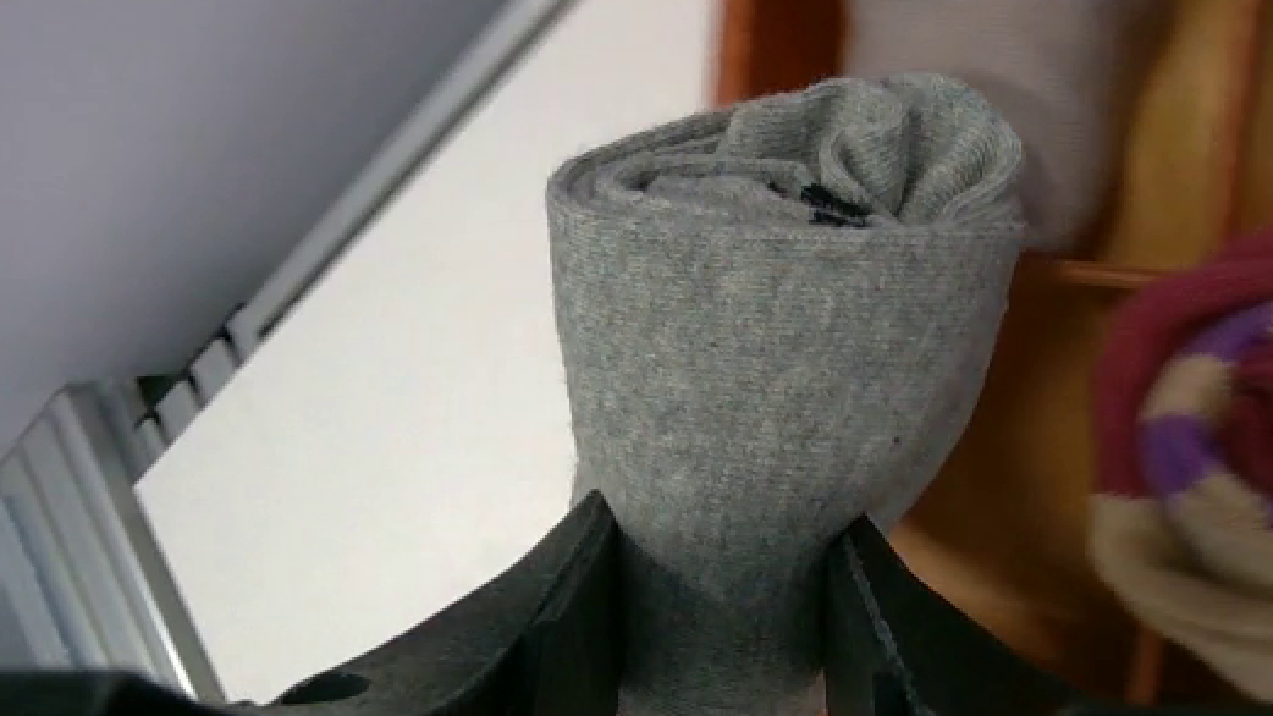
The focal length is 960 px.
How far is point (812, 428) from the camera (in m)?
0.111
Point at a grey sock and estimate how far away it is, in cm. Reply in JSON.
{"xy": [785, 267], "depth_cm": 10.1}
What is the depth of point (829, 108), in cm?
12.4
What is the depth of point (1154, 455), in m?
0.123
